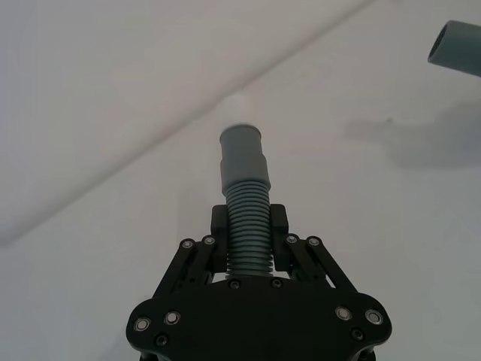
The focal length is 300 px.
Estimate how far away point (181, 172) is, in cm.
28.5
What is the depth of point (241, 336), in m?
0.097
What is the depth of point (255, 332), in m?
0.099
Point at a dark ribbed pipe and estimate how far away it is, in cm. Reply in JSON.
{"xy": [247, 234], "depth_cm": 15.1}
